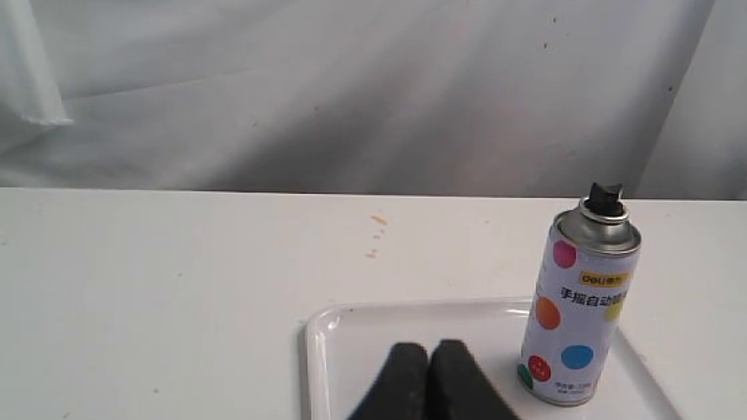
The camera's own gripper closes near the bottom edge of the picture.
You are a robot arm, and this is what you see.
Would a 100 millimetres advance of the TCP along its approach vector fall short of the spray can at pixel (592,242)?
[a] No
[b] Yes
b
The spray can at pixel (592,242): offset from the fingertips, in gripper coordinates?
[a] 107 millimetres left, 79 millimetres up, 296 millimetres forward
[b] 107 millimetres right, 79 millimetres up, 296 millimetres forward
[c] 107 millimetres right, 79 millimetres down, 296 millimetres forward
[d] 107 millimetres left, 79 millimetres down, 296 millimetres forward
c
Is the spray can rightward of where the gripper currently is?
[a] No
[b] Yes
b
